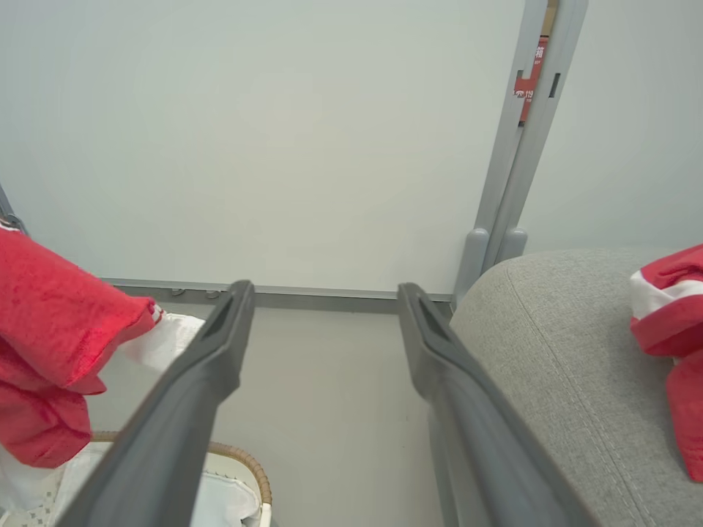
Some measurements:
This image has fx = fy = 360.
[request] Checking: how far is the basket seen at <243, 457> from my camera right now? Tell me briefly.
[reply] About 392 mm.
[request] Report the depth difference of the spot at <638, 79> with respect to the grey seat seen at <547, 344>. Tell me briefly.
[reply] Roughly 234 mm farther from the camera.
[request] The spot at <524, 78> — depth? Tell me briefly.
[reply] Estimated at 563 mm.
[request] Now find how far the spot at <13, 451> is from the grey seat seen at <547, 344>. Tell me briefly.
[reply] 401 mm or so.
